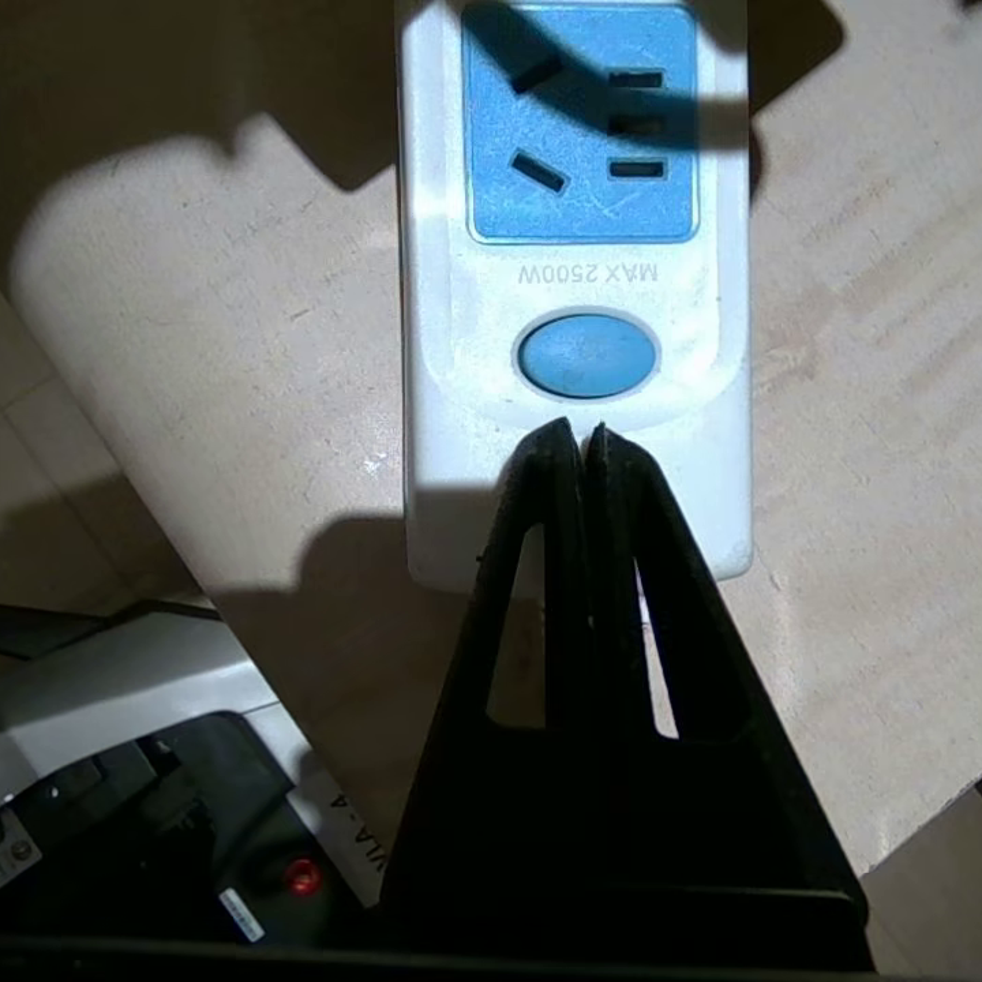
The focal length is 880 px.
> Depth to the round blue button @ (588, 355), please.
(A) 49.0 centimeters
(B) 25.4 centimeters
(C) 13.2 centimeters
C
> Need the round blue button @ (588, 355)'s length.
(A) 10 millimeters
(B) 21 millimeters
B
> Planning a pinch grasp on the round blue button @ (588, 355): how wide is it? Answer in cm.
1.3 centimeters.
